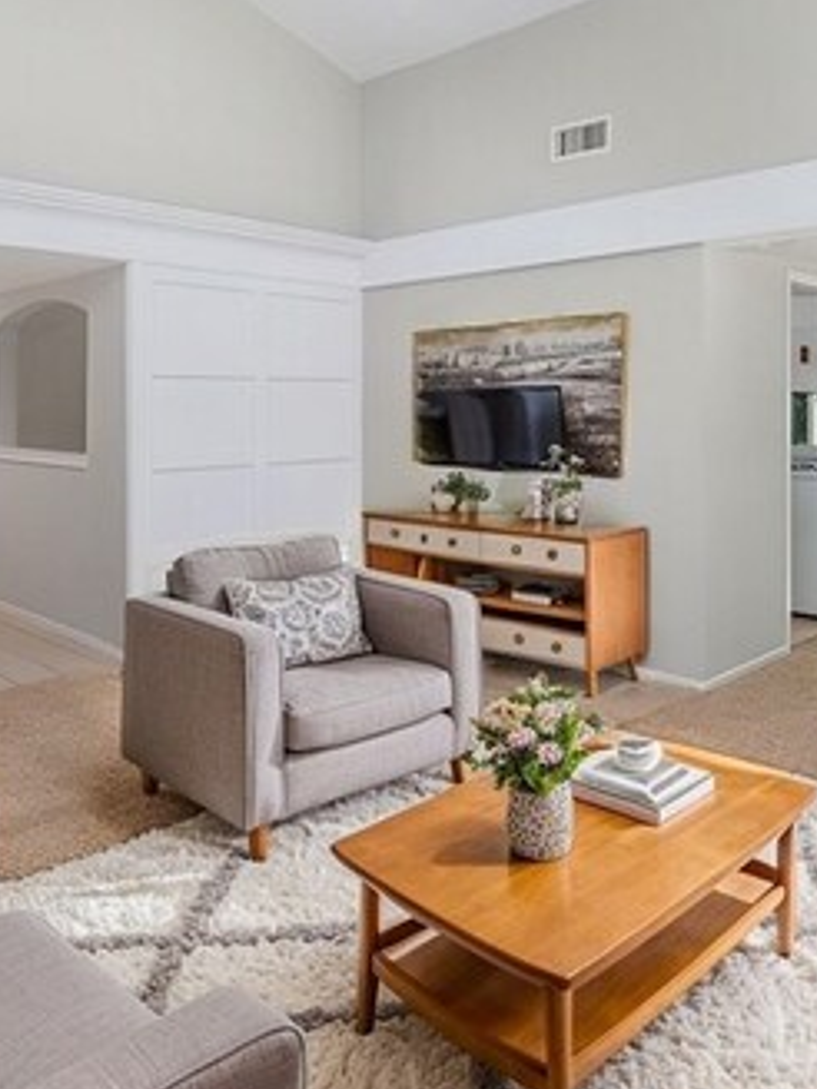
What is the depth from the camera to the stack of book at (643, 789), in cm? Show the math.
Opposite edges: (583, 760), (701, 802)
Real size parallel to the image plane ≈ 29.9 cm
Size in pixels = √((701 - 583)² + (802 - 760)²) = 125 px
Focal length ≈ 1020 px
Depth = focal length × real size / size in pixels = 1020 × 29.9 / 125 = 244.0 cm
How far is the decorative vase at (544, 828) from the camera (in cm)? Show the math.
Opposite edges: (540, 791), (540, 863)
Real size parallel to the image plane ≈ 15.2 cm
Size in pixels = 863 - 791 = 72 px
Depth = focal length × real size / size in pixels = 1020 × 15.2 / 72 = 215.3 cm
